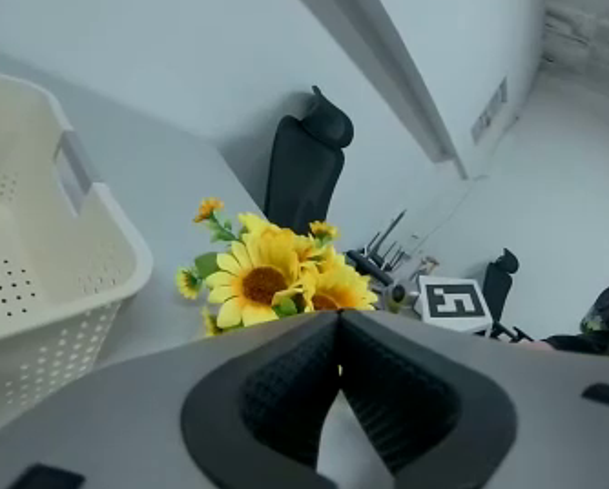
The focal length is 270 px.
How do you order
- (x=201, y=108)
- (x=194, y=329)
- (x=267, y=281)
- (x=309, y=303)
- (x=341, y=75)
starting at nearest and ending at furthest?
(x=309, y=303) → (x=267, y=281) → (x=194, y=329) → (x=201, y=108) → (x=341, y=75)

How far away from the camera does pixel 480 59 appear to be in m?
1.136

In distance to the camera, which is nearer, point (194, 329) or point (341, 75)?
point (194, 329)

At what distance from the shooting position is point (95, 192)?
0.162m

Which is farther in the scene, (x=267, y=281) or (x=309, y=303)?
(x=267, y=281)

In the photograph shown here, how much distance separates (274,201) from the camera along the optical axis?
0.889m

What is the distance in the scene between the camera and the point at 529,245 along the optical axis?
2.016 m

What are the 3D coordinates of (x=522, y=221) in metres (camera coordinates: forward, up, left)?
(2.058, 0.124, -1.966)

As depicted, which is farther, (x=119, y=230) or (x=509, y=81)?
(x=509, y=81)

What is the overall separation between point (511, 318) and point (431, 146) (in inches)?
67.43

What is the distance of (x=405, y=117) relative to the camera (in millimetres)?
1350

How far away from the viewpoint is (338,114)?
0.969 metres

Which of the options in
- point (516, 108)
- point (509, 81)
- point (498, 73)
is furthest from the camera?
point (516, 108)

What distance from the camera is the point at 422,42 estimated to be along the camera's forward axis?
0.835m

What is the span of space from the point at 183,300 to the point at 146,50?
0.661m

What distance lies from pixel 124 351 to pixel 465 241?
2.717m

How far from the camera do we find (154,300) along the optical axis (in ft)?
1.007

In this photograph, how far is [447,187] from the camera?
2.379 m

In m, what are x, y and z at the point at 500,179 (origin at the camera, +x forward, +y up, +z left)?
(2.187, 0.552, -1.871)

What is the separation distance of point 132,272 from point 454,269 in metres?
2.732

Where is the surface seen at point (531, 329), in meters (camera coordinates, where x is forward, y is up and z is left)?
(1.976, -0.850, -1.940)

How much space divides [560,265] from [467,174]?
1194 mm

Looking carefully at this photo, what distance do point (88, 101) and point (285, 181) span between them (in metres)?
0.615
